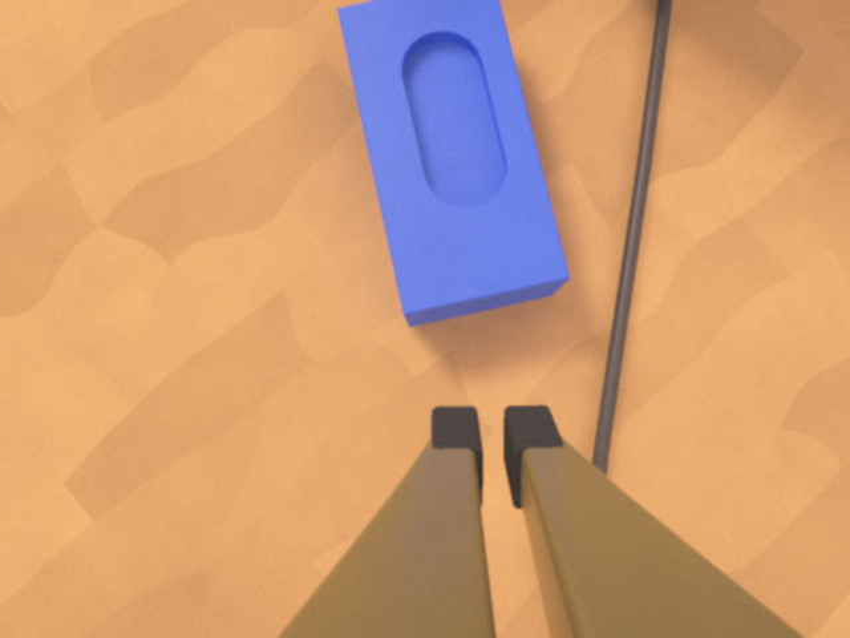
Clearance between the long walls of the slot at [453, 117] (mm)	22 millimetres
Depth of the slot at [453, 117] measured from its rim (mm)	5 millimetres
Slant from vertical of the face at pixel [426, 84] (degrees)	90 degrees
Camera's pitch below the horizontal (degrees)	83 degrees
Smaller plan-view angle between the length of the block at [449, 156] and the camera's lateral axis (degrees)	78 degrees
